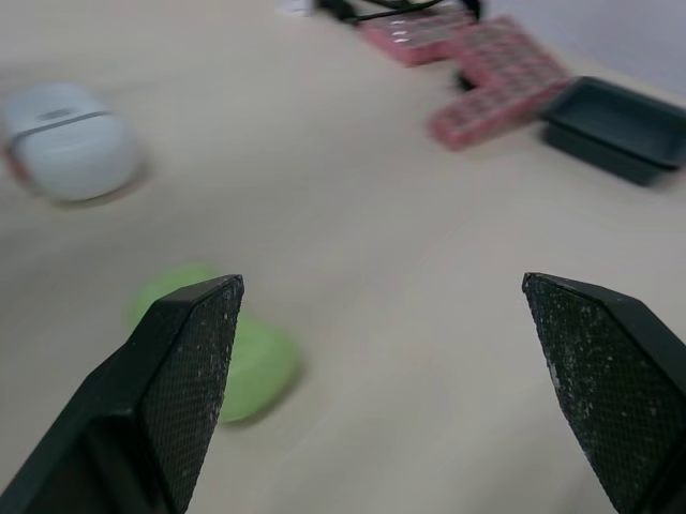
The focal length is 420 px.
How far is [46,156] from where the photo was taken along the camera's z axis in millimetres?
262

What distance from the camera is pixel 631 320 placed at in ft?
0.23

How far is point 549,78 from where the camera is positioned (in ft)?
1.33

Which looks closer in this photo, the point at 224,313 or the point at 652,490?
the point at 652,490

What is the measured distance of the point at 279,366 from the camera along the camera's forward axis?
0.19m

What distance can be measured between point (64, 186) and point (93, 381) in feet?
0.88

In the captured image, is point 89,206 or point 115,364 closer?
point 115,364

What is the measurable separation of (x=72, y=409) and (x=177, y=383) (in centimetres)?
1.4

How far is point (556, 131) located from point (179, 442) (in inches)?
16.14

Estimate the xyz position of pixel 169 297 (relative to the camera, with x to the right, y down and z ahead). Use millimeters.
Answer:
(-33, 7, 79)

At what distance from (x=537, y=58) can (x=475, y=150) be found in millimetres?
140

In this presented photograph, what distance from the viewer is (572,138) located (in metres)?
0.37

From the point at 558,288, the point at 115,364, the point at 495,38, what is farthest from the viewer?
the point at 495,38

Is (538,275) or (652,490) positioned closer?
(652,490)

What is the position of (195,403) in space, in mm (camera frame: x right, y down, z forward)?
(-26, 25, 72)

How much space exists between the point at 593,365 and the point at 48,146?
0.32 metres

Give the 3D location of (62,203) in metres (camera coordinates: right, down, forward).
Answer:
(-0.199, -0.039, 0.291)

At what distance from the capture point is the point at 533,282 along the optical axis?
0.10 metres

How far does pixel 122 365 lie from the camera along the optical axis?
0.06 metres

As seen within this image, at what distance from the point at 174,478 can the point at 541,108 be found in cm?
42.0

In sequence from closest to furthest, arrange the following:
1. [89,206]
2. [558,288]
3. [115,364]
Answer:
[115,364]
[558,288]
[89,206]

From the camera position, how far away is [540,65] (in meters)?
0.42

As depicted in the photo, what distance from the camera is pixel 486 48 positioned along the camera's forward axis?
0.42 meters
